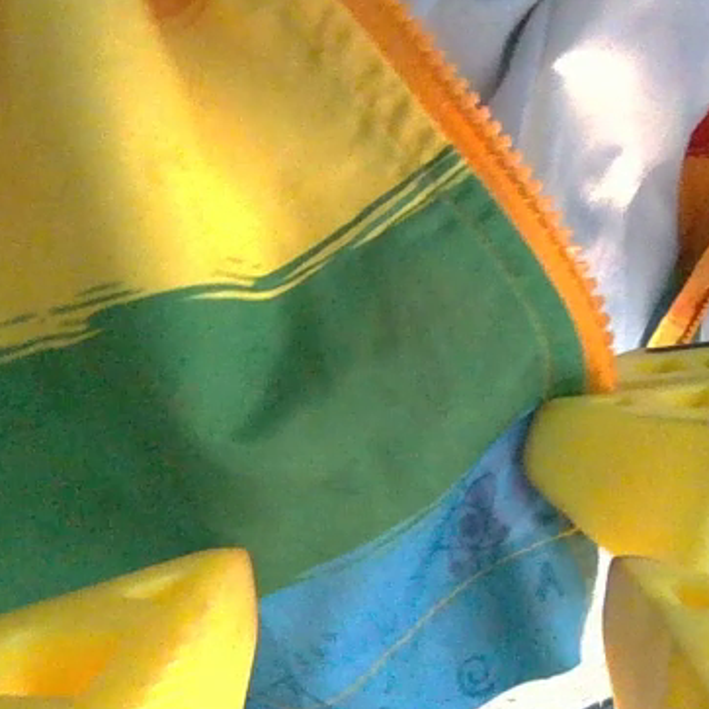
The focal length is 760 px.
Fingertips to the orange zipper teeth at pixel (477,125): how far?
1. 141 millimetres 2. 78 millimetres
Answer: 2
